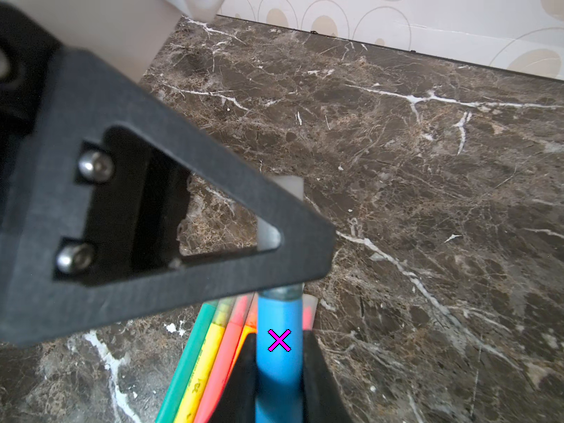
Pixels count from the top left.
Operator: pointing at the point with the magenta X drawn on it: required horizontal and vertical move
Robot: Left by 0.1 cm / up by 2.0 cm.
